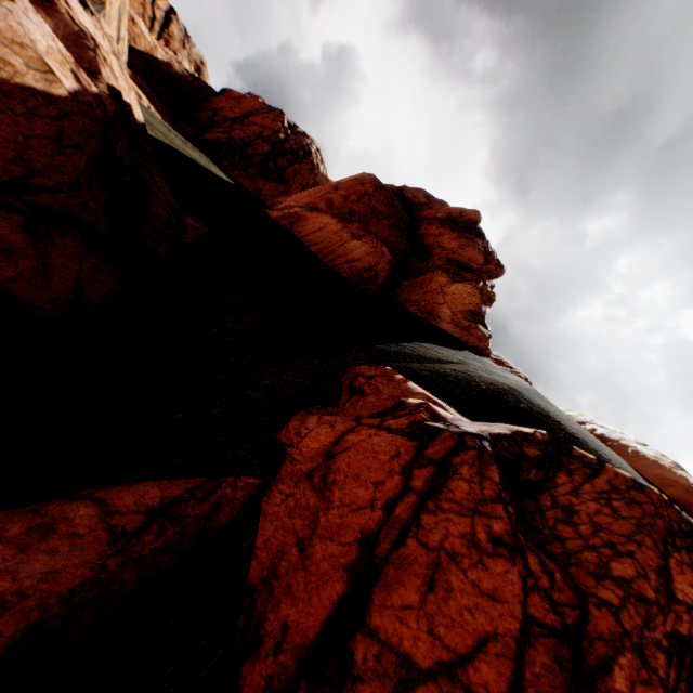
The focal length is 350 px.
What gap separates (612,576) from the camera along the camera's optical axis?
9.91 ft

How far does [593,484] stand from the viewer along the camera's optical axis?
3.90 m

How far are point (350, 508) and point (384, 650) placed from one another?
1305mm

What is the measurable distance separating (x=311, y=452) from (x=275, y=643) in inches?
79.3

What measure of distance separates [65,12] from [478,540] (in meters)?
13.0

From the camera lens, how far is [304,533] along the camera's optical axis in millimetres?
3971

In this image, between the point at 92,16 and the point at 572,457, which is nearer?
the point at 572,457

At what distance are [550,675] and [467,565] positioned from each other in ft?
2.79

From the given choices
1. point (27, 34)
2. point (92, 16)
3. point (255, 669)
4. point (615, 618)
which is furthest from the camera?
point (92, 16)

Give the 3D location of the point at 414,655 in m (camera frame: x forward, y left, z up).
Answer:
(2.76, -0.54, -2.46)

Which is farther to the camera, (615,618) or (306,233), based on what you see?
(306,233)

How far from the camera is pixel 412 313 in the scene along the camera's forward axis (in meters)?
15.0

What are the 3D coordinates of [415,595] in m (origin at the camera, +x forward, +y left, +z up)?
(3.06, -0.61, -2.19)

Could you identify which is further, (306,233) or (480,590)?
(306,233)

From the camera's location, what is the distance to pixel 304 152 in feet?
112

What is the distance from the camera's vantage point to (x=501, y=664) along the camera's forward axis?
2629 mm

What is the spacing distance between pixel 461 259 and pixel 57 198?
50.2 ft

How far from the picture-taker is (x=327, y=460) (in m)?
4.57

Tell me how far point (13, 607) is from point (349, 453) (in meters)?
3.41

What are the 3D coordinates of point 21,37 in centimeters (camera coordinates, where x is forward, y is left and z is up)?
(582, 546, 519)

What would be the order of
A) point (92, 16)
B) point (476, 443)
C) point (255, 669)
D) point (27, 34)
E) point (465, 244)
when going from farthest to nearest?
point (465, 244) → point (92, 16) → point (27, 34) → point (476, 443) → point (255, 669)

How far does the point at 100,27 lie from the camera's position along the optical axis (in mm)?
12242

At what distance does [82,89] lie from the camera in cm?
699
